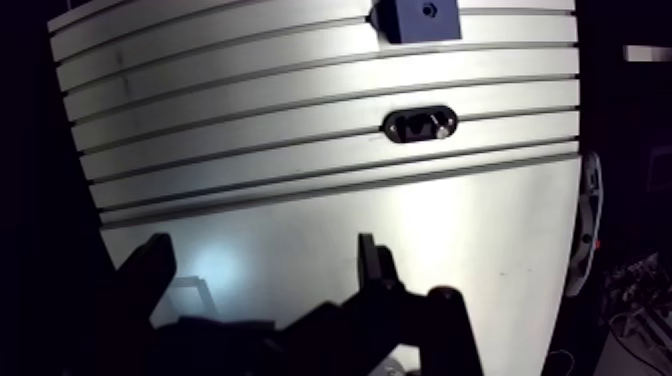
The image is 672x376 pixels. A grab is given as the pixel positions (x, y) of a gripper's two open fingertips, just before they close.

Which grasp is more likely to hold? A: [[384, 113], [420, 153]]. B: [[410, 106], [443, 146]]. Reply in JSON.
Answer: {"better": "B", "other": "slips"}

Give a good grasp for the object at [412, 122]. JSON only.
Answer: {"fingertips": [[423, 104], [428, 151]]}

